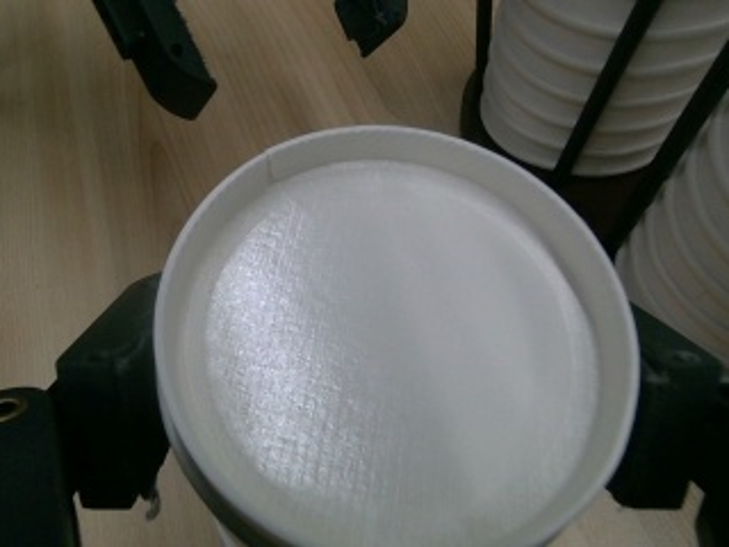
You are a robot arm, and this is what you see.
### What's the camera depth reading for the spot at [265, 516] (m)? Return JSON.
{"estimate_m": 0.064}

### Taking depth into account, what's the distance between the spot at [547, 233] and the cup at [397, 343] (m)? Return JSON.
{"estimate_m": 0.034}

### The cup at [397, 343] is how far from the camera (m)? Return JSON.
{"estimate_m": 0.081}

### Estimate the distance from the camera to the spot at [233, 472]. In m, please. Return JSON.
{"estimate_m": 0.069}

